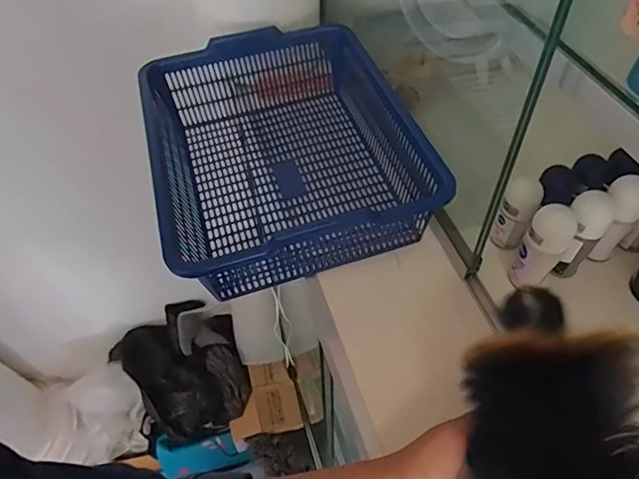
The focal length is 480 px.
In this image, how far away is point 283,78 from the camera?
2.221 feet

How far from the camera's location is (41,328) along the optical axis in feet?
4.345

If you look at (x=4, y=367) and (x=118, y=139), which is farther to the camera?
(x=4, y=367)

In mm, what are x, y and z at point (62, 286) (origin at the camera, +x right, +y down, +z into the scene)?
(-681, 127, 1334)

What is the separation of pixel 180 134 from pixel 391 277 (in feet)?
1.139

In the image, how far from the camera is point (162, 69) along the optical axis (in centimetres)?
61.9

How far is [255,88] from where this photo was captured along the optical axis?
2.219 feet

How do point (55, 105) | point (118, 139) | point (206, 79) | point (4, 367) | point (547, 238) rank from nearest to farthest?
point (547, 238), point (206, 79), point (55, 105), point (118, 139), point (4, 367)

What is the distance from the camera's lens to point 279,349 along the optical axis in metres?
1.308

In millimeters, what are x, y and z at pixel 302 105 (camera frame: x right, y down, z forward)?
(-21, -190, 686)

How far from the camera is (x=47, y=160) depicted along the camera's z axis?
1135 millimetres

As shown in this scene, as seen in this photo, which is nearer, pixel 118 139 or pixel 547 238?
pixel 547 238

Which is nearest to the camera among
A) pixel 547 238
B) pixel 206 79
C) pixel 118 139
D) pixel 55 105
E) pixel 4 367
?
pixel 547 238

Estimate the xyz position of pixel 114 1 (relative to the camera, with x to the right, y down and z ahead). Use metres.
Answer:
(-0.296, -0.348, 0.733)

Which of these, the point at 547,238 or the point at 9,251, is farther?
the point at 9,251

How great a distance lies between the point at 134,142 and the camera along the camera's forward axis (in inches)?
46.78

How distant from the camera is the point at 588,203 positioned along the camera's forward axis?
0.434 metres

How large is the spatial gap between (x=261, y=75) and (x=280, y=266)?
32.0 cm

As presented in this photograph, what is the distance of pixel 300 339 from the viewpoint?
130.5 cm

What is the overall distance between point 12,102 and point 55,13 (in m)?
0.301

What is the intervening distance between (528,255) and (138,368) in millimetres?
1122

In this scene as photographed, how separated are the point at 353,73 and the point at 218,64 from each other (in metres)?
0.182

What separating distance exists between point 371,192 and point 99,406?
1040mm
